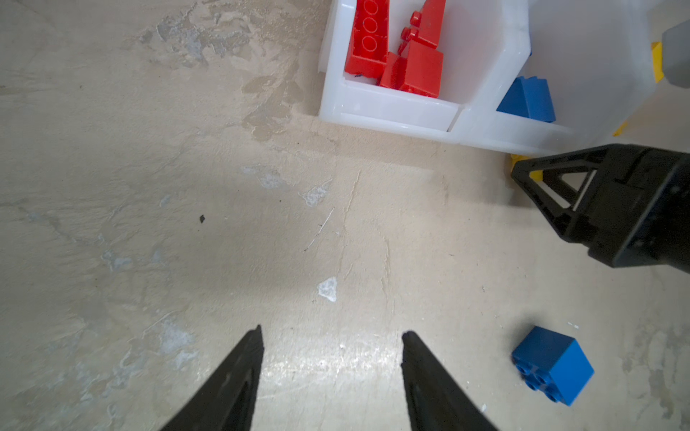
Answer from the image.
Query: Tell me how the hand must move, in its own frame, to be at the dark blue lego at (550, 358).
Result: 180 mm right, 104 mm down, 63 mm forward
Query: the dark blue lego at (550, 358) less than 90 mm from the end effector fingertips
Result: No
